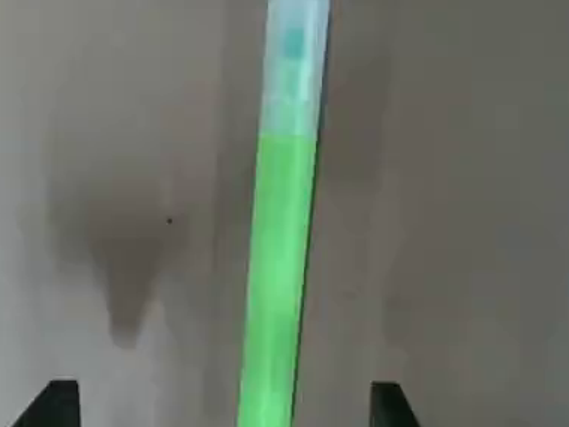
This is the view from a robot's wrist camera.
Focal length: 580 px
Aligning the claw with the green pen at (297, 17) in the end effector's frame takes 1 in to the right and 4 in up.
